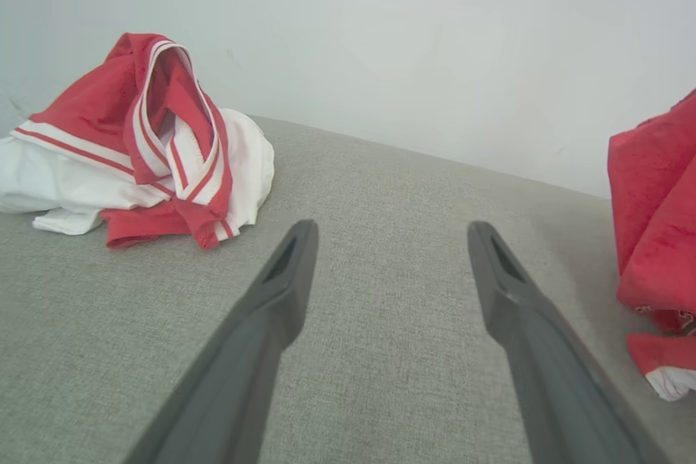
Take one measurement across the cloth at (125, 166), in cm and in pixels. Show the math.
Actual size ~ 12.8 cm
Endpoints: (64, 91), (179, 232)
Size in pixels = sqrt((179 - 64)**2 + (232 - 91)**2) = 182 px
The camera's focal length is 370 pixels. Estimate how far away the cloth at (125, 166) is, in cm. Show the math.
Distance = focal length * actual size / size in pixels = 370 * 12.8 / 182 = 26.0 cm
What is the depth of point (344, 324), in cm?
23.0
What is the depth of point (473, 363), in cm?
22.2
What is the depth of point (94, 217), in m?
0.26
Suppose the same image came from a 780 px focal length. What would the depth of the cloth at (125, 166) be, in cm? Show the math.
Distance = focal length * actual size / size in pixels = 780 * 12.8 / 182 = 54.9 cm
